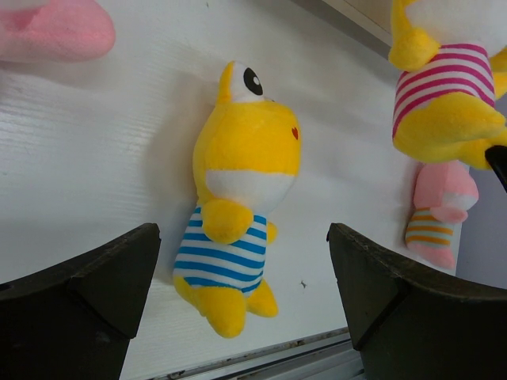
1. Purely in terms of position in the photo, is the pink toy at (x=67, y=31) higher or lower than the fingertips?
higher
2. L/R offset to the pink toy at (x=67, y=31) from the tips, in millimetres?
left: 97
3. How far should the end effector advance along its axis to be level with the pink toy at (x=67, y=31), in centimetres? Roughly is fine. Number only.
9
